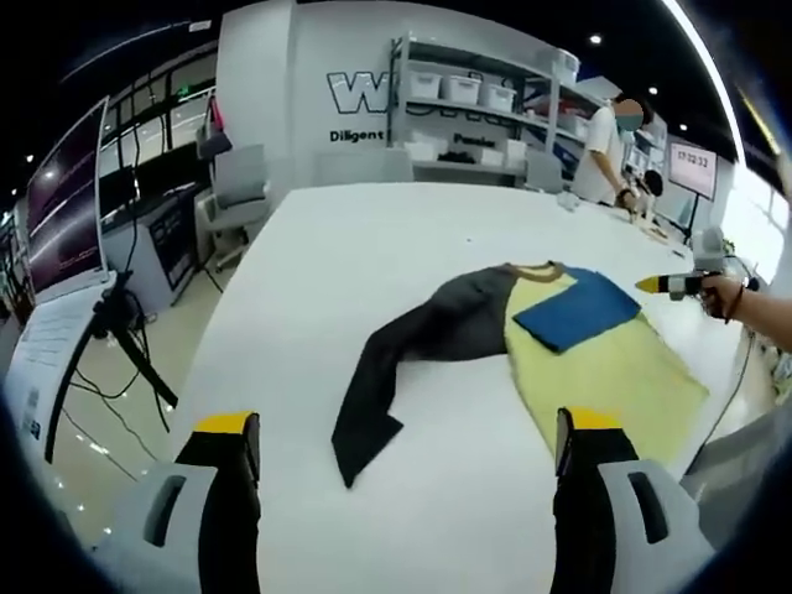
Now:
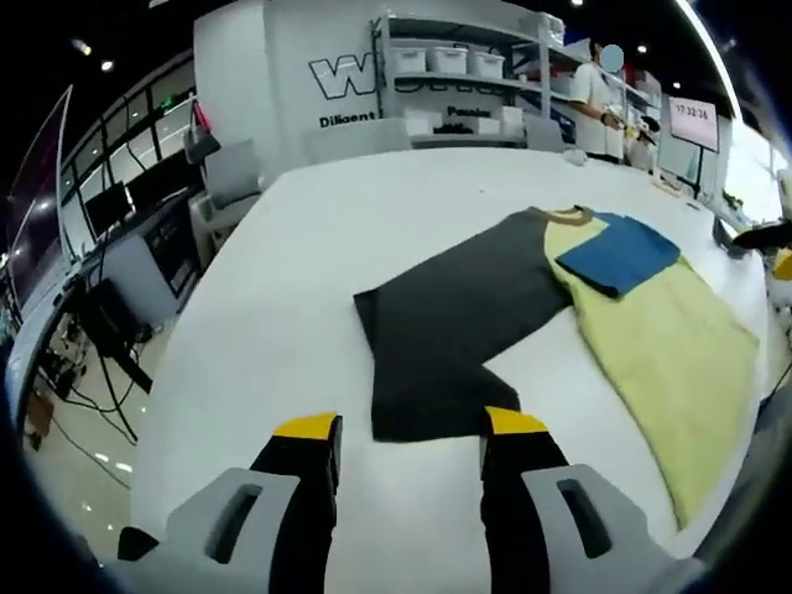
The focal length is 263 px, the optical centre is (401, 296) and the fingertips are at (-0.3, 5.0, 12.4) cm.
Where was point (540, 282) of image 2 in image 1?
[494, 333]
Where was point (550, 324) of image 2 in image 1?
[489, 368]
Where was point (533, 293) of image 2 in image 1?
[486, 342]
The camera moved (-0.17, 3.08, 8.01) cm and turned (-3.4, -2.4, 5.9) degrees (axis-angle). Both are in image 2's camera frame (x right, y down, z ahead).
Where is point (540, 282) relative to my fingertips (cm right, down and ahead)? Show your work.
Same point in image 1: (494, 333)
Lens distortion: too large to triangulate
Estimated depth ≈ 22.7 cm
Right of the camera ≈ 13.2 cm
Down from the camera ≈ -1.4 cm
Offset = (right, down, depth) − fingertips = (13.2, -1.4, 22.7) − (-0.3, 5.0, 12.4) = (13.5, -6.4, 10.3) cm
If I closed now, would that point be between the fingertips? no
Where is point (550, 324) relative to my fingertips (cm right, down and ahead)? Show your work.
Same point in image 1: (489, 368)
Lens distortion: too large to triangulate
Estimated depth ≈ 19.2 cm
Right of the camera ≈ 12.2 cm
Down from the camera ≈ 2.3 cm
Offset = (right, down, depth) − fingertips = (12.2, 2.3, 19.2) − (-0.3, 5.0, 12.4) = (12.5, -2.7, 6.8) cm
If I closed now, would that point be between the fingertips? no
